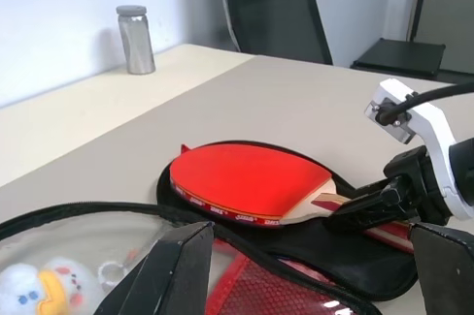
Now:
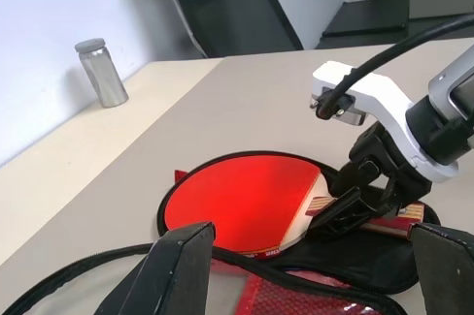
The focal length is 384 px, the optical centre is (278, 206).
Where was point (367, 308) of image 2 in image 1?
[348, 309]
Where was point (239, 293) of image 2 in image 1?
[225, 267]
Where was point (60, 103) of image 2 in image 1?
[88, 58]
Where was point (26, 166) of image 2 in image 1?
[40, 108]
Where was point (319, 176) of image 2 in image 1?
[328, 181]
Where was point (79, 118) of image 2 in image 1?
[102, 77]
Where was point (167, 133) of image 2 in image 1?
[186, 109]
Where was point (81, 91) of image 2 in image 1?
[111, 52]
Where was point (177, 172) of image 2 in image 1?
[183, 146]
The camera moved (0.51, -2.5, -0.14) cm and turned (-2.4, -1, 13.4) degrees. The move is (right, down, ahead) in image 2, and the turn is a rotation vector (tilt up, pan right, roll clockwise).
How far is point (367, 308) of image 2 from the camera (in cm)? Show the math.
Match in image 1: (348, 309)
Lens distortion: small
Without the rotation = (348, 309) rotated by (2.4, 1, -13.4) degrees = (374, 273)
Disparity in y = 273 − 308 = -35 px
Pixels from centre = 273 − 206 = 67 px
Depth = (focal length × move down − pixels from centre × move ahead) ÷ disparity = (384 × (-2.5) − 67 × (-0.14)) ÷ (-35) = (-960 − (-9.38)) ÷ (-35) = -950.62 ÷ (-35) = 27.2 cm
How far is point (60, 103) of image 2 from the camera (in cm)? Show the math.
Match in image 1: (88, 58)
Lens distortion: small
Without the rotation = (88, 58) rotated by (2.4, 1, -13.4) degrees = (62, 89)
Disparity in y = 89 − 103 = -14 px
Pixels from centre = 89 − 206 = -117 px
Depth = (focal length × move down − pixels from centre × move ahead) ÷ disparity = (384 × (-2.5) − (-117) × (-0.14)) ÷ (-14) = (-960 − 16.38) ÷ (-14) = -976.38 ÷ (-14) = 69.7 cm
